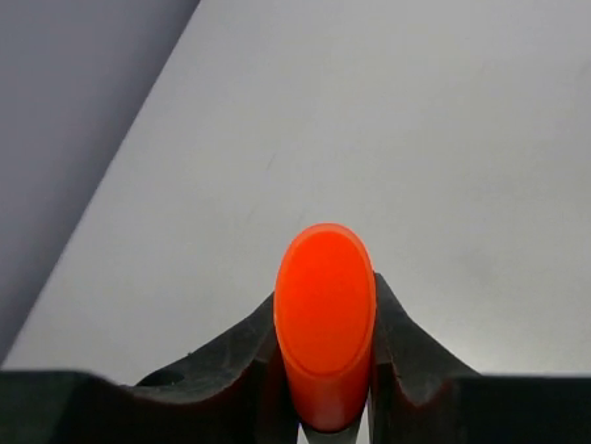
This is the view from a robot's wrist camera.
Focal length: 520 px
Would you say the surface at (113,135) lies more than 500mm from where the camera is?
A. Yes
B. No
A
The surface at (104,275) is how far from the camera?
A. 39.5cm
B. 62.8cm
B
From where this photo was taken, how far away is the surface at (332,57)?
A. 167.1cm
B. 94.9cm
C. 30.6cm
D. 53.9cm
D
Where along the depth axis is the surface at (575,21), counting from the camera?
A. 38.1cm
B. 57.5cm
A
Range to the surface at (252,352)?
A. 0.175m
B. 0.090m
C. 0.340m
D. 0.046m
B
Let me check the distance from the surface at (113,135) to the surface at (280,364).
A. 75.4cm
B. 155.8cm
A
